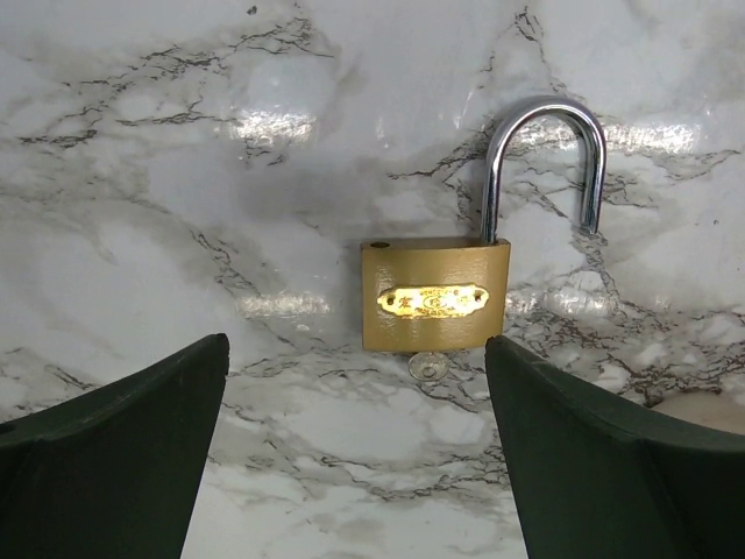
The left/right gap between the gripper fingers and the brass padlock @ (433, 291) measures 3.2 centimetres right.
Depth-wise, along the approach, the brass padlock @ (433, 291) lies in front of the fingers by 4.5 centimetres.
